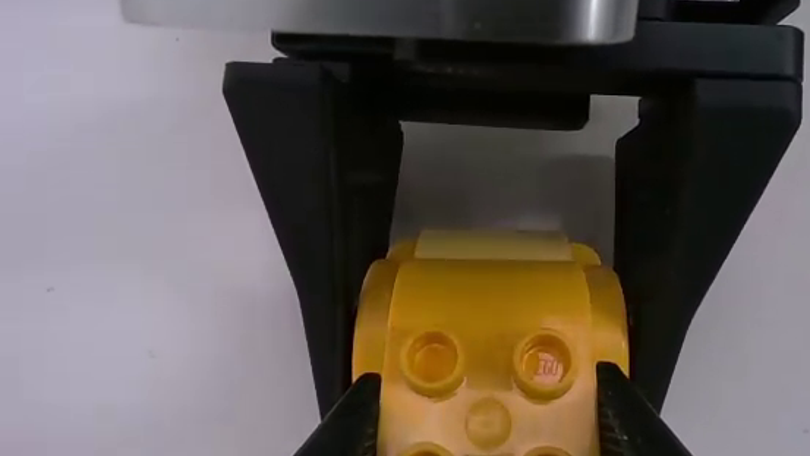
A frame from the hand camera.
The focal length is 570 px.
What translation of the gripper, in its own frame, lands the fingertips on the yellow block in m? Number only. Positive means left and down and forward.
=> [+0.000, -0.014, -0.001]
